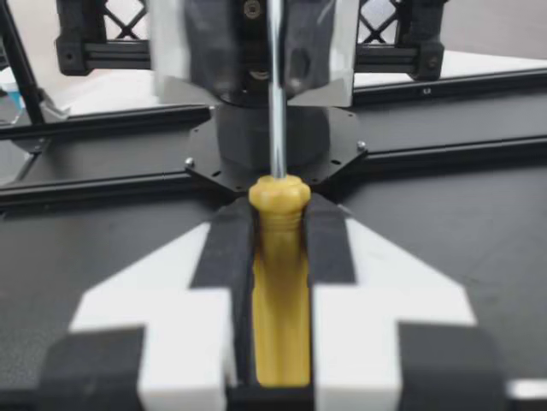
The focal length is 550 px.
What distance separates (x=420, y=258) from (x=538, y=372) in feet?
0.46

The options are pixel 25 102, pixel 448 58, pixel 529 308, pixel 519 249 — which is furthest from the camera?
pixel 448 58

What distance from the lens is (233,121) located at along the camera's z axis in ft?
1.83

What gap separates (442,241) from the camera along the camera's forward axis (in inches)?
19.91

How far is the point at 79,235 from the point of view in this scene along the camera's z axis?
1.822 feet

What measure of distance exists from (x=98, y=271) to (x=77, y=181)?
0.496 feet

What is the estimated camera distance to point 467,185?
0.58 metres

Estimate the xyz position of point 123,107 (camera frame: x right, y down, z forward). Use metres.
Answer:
(-0.210, -0.151, 0.776)

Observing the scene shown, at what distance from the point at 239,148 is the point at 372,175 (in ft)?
0.50

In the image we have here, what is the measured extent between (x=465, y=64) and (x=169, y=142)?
45.6 cm

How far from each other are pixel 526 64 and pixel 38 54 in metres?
0.69

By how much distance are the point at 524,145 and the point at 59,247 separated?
1.675 feet

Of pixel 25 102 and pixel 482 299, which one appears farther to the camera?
pixel 25 102

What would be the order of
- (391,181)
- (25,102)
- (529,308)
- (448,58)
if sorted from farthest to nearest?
(448,58), (25,102), (391,181), (529,308)

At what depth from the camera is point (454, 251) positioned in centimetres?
49.2

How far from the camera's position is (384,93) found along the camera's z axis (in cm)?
75.6

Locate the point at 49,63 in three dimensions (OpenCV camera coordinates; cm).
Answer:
(-30.0, -20.4, 73.9)

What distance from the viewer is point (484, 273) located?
0.47 m

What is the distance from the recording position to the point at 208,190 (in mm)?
606

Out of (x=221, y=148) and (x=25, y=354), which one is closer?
(x=25, y=354)

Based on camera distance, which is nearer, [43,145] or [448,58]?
[43,145]

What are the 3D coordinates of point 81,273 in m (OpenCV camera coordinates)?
(-0.176, 0.056, 0.506)

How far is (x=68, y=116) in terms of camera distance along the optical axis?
2.503 ft
